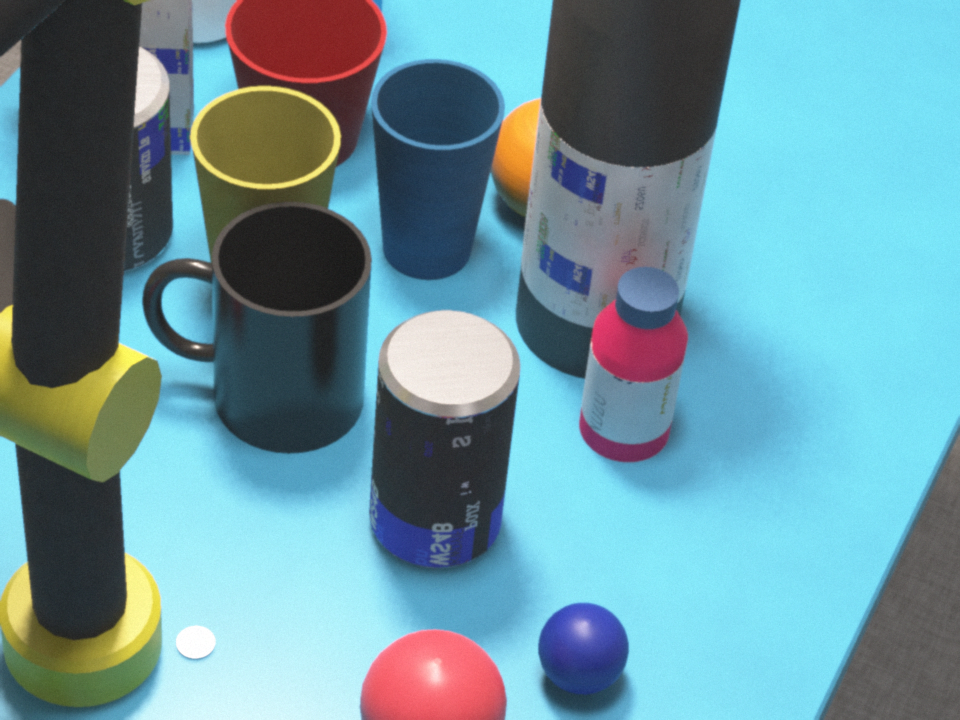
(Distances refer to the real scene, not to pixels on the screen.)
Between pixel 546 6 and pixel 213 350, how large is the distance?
375mm

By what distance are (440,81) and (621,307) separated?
184mm

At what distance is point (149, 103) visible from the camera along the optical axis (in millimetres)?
1266

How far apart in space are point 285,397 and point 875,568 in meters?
0.305

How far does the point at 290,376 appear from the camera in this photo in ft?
3.994

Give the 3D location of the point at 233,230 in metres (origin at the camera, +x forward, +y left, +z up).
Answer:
(1.225, 0.121, 0.064)

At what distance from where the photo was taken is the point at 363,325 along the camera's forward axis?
4.026ft

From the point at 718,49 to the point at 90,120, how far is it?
350 millimetres

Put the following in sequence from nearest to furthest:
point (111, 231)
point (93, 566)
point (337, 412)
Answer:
1. point (111, 231)
2. point (93, 566)
3. point (337, 412)

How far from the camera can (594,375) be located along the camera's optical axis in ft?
4.077

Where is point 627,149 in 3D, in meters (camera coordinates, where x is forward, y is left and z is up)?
(1.186, -0.070, 0.100)

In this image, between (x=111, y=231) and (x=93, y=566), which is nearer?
(x=111, y=231)

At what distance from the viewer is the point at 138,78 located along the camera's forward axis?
127.8 centimetres

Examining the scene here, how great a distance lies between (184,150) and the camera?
1398mm

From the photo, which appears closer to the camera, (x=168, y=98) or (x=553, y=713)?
(x=553, y=713)

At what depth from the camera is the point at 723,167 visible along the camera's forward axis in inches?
56.14

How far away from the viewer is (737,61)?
148.9 cm
